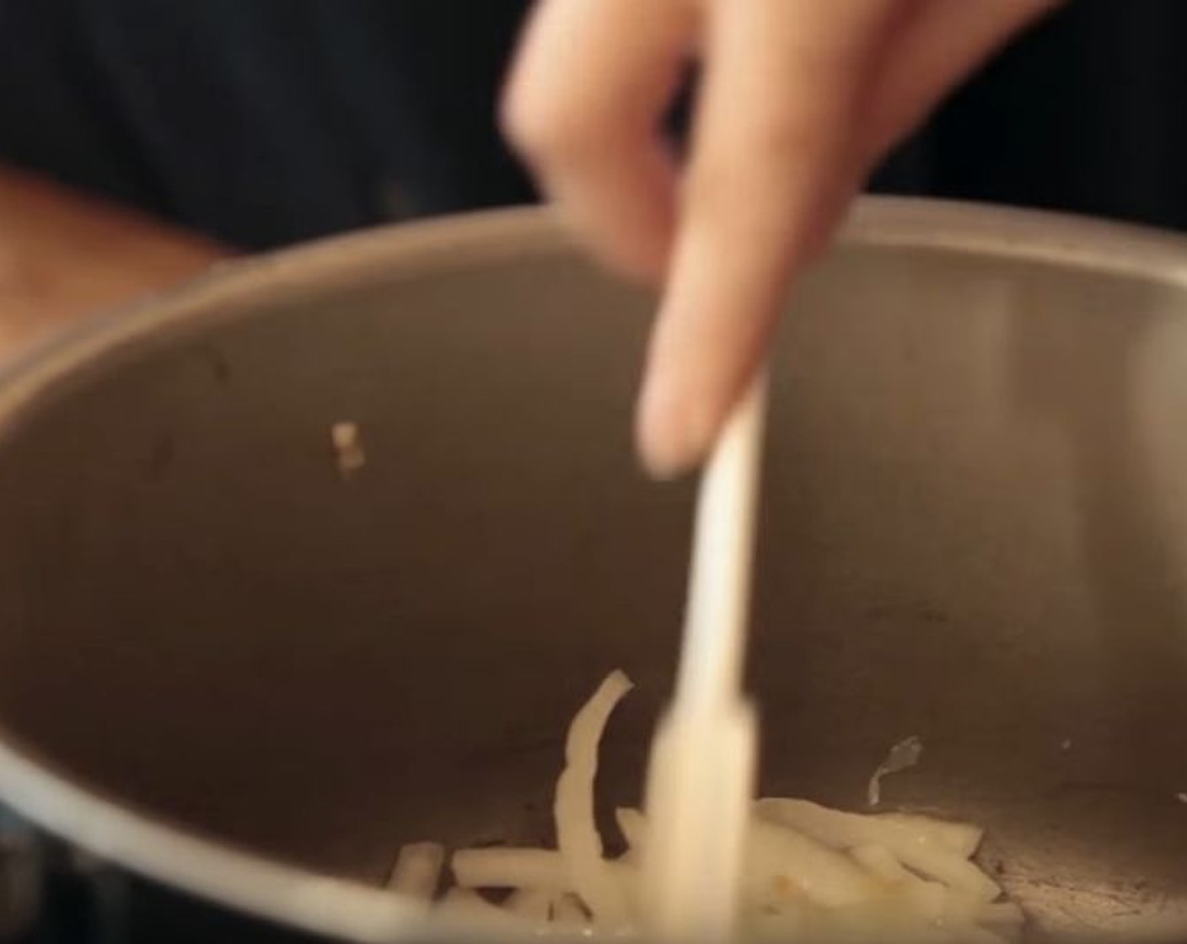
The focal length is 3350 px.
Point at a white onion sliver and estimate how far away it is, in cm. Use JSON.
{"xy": [582, 807], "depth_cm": 66.5}
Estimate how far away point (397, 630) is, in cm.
66.6
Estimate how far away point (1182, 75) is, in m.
0.758
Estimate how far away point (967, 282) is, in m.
0.641
